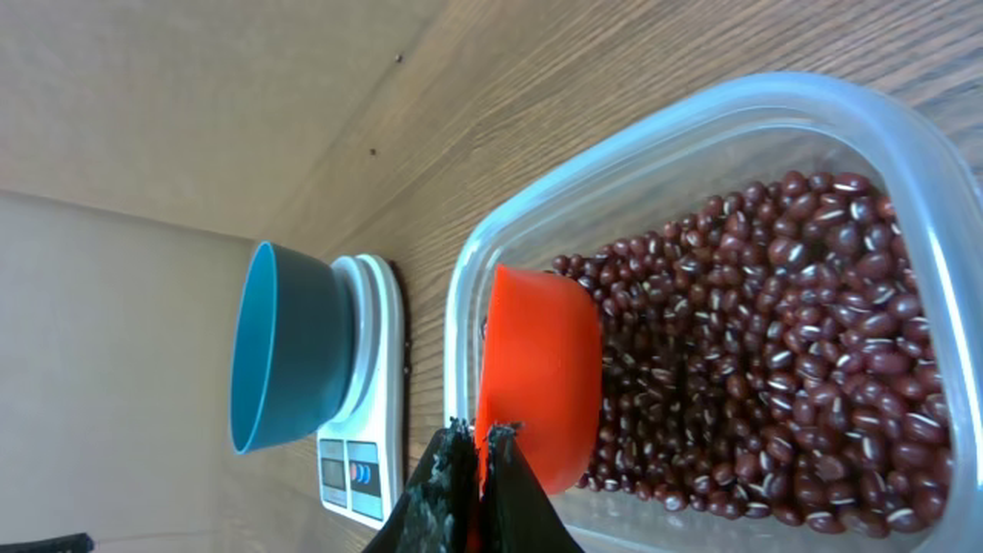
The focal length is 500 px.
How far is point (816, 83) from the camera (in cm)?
9.9
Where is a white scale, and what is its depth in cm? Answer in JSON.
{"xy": [360, 438], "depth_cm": 39.1}
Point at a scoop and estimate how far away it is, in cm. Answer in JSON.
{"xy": [541, 370], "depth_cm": 11.6}
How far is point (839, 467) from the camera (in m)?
0.12
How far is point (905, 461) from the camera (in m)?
0.11
